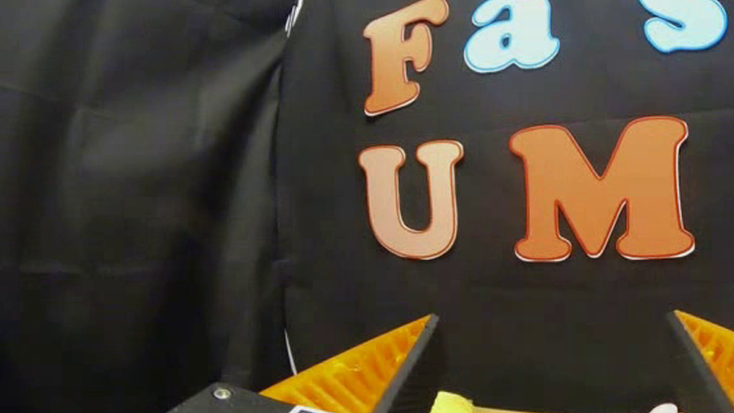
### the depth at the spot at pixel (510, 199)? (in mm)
852 mm

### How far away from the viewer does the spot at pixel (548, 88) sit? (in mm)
803 mm

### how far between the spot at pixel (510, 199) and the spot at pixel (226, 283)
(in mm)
797 mm

